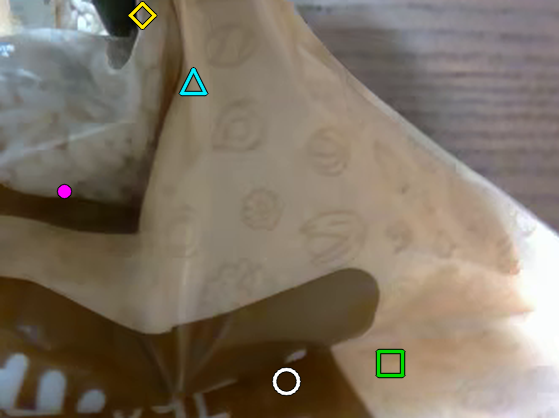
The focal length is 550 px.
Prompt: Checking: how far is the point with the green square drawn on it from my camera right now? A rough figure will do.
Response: 4 inches

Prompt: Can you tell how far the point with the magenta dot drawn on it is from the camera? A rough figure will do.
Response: 3 inches

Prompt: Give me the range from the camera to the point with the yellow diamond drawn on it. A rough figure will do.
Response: 3 inches

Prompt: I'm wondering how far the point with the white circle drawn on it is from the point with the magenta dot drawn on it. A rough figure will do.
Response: 2 inches

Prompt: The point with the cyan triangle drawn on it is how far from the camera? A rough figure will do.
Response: 3 inches

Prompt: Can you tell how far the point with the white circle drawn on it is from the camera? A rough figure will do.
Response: 4 inches

